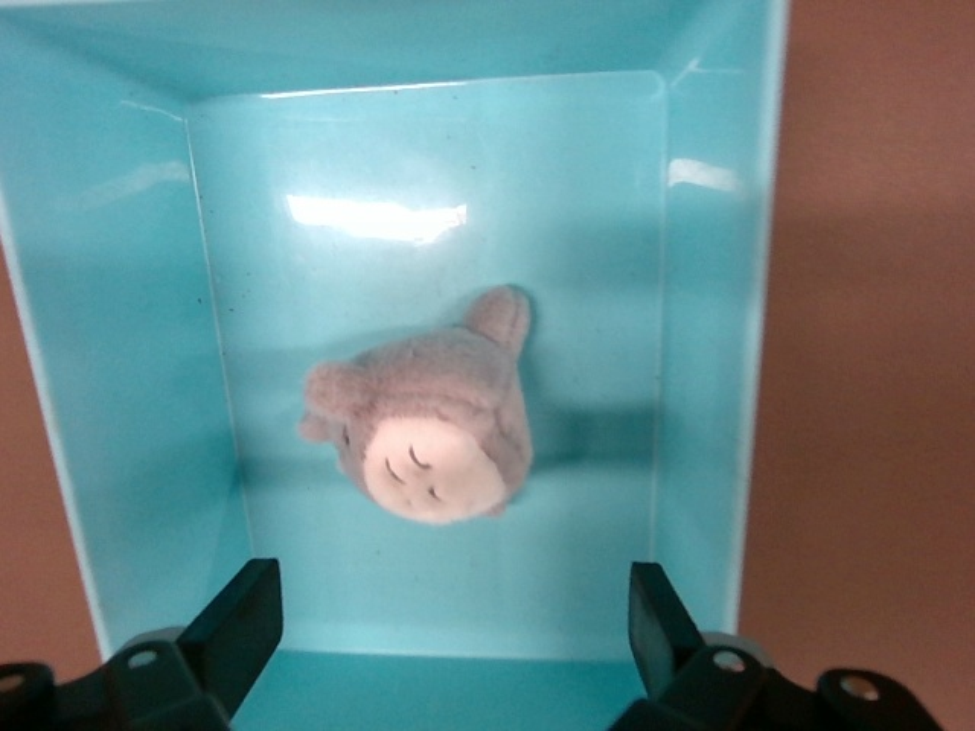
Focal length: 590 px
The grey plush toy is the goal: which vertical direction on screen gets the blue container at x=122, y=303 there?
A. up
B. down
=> B
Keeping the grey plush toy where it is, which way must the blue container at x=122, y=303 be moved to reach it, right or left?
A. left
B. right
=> B
